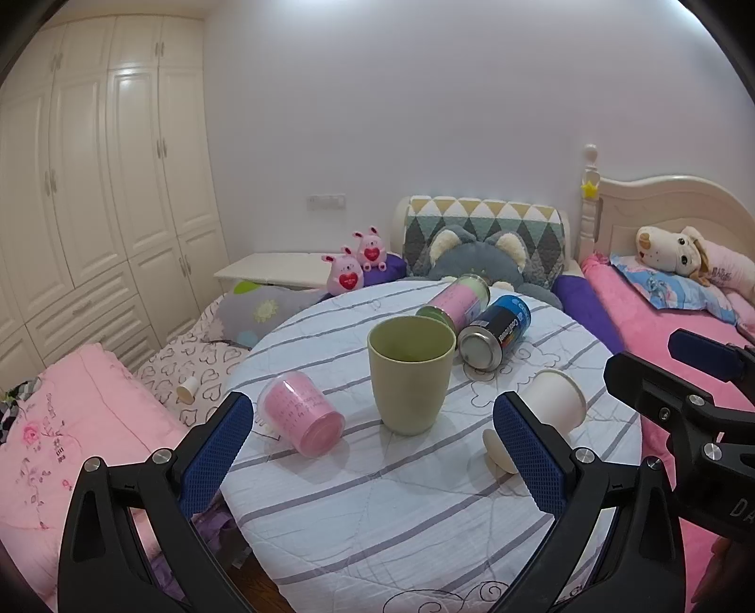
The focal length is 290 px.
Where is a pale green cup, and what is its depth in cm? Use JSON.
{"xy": [409, 373], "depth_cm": 22.7}
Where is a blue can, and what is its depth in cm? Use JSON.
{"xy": [496, 332], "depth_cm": 32.2}
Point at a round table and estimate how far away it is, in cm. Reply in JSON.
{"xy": [377, 518], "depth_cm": 19.3}
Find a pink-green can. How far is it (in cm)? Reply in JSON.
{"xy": [455, 302], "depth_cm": 38.7}
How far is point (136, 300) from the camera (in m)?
1.327
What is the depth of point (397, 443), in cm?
26.5
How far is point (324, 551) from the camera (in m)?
0.166
